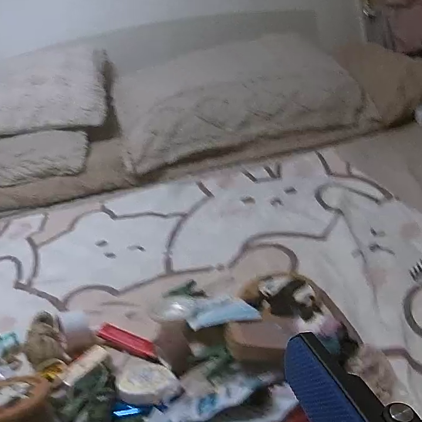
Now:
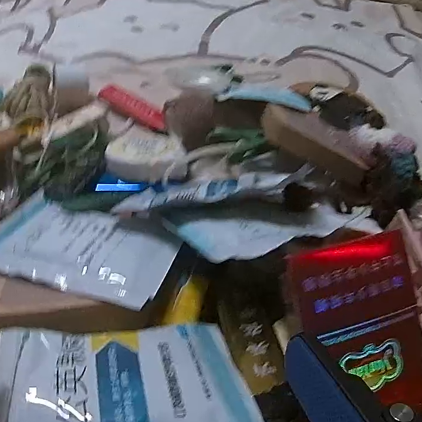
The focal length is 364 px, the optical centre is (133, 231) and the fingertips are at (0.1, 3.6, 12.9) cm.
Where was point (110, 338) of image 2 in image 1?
out of view
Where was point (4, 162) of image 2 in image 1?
[45, 406]
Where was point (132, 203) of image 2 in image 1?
out of view
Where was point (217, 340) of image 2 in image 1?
out of view
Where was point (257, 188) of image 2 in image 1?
[230, 403]
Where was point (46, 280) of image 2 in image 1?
out of view
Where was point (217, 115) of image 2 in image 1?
[191, 339]
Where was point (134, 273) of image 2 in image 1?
out of view
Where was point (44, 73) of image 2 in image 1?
[49, 321]
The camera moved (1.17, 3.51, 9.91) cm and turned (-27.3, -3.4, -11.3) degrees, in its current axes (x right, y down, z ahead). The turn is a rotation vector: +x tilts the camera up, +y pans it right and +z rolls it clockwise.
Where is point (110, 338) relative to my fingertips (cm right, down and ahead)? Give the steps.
Same point in image 1: out of view, so can't triangulate
Depth ≈ 13.2 cm
Right of the camera = (x - centre x) * depth / focal length = (110 - 133) * 13.2 / 364 = -0.8 cm
Down from the camera = (y - centre y) * depth / focal length = (338 - 231) * 13.2 / 364 = 3.9 cm
Offset = (right, down, depth) - fingertips = (-0.8, 3.9, 13.2) - (0.1, 3.6, 12.9) = (-0.9, 0.3, 0.3) cm
Would closing now pinch that exact spot? yes
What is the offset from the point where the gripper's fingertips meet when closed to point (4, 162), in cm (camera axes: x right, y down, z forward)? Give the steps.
Same point in image 1: (45, 406)
Lens distortion: too large to triangulate
Depth ≈ 22.5 cm
Right of the camera ≈ -8.4 cm
Down from the camera ≈ -4.5 cm
Offset = (right, down, depth) - fingertips = (-8.4, -4.5, 22.5) - (0.1, 3.6, 12.9) = (-8.5, -8.1, 9.6) cm
Would closing now pinch that exact spot? no
